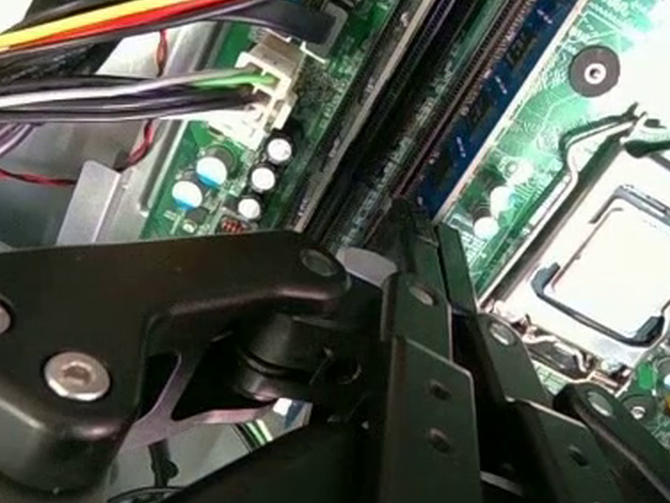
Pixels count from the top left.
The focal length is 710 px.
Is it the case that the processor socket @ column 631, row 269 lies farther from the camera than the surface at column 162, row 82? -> yep
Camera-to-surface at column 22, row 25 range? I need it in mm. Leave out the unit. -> 123
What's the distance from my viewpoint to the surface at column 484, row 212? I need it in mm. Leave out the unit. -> 185
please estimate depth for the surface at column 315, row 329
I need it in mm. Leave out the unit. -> 112
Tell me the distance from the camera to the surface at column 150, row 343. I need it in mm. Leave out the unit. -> 89
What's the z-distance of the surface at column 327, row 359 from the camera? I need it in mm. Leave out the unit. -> 114
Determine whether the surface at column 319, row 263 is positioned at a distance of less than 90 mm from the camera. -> nope
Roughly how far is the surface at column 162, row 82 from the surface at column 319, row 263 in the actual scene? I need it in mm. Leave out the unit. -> 48
